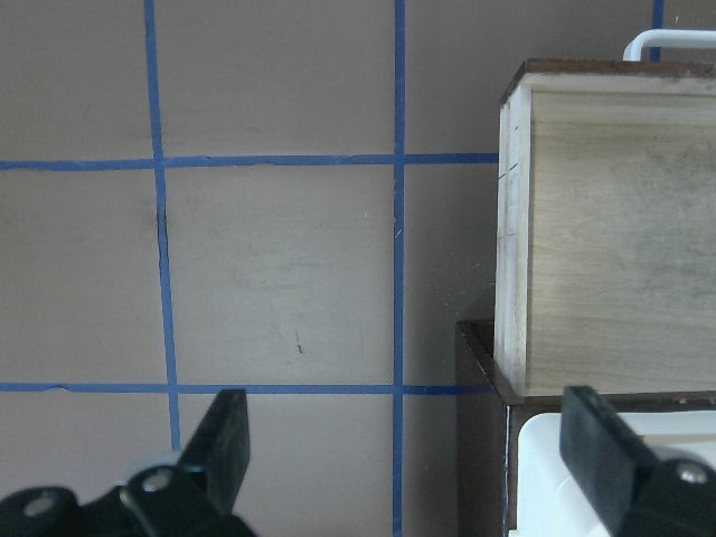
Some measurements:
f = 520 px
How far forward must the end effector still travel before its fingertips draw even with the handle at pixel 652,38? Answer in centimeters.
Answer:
About 24.8 cm, forward only.
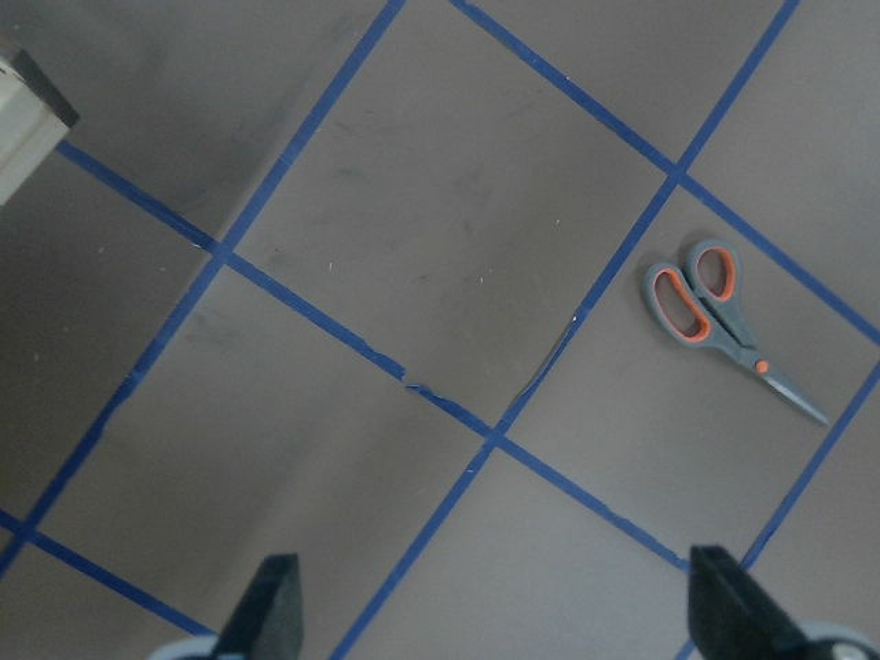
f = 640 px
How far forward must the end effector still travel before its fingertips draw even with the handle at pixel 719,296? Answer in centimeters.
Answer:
About 33.3 cm, forward only.
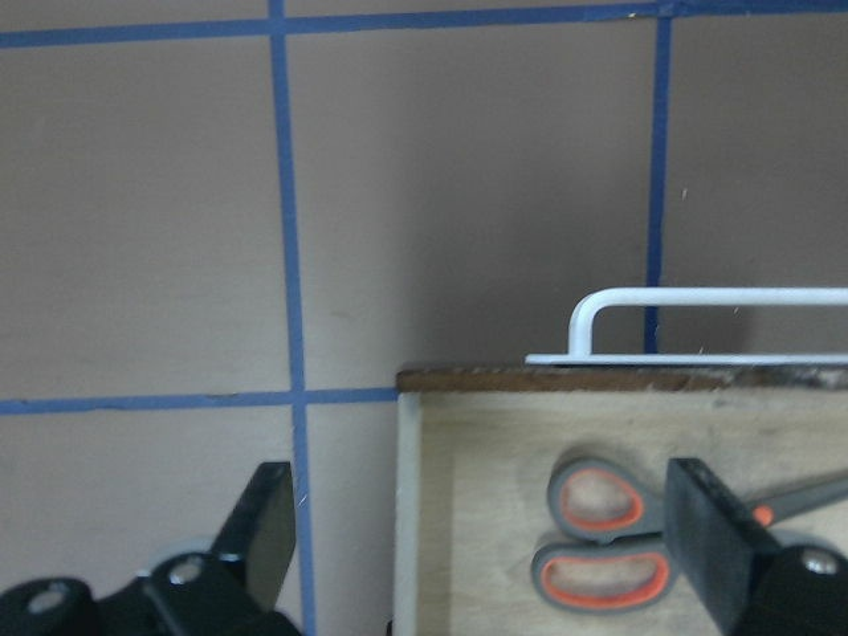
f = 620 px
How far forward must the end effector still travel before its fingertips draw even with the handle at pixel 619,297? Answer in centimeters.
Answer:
About 13.1 cm, forward only.
